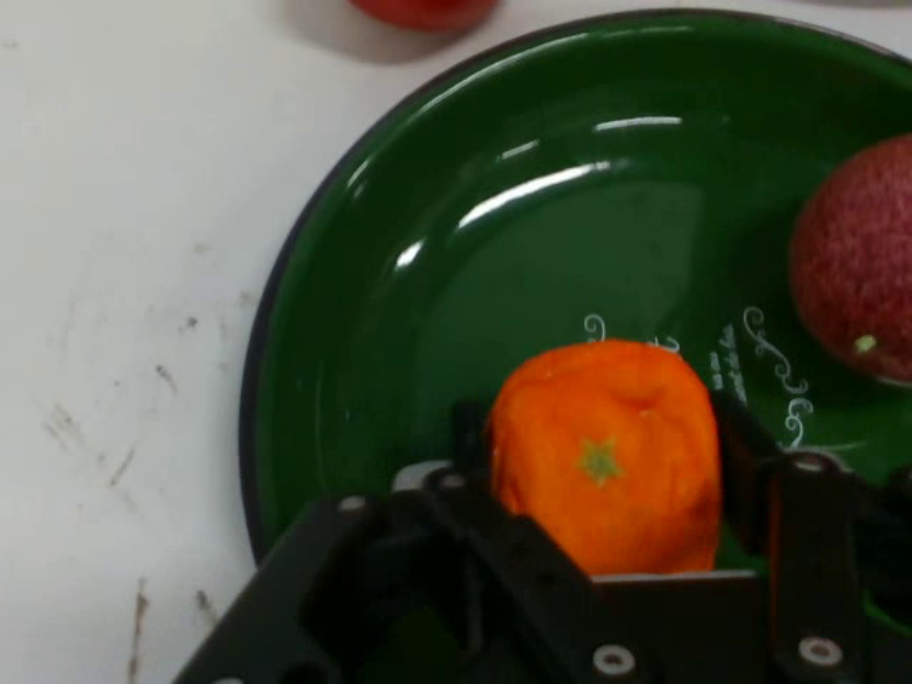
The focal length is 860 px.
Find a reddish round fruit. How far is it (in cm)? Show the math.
Pixel: (850, 255)
Edges: (850, 160), (850, 365)
Apparent size = 365 − 160 = 205 px
True size ≈ 5.0 cm
Depth = focal length × true size ÷ apparent size = 860 × 5.0 ÷ 205 = 21.0 cm
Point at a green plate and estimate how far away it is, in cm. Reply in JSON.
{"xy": [603, 178], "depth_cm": 24.7}
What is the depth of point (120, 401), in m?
0.229
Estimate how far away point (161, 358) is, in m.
0.233
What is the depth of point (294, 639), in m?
0.105
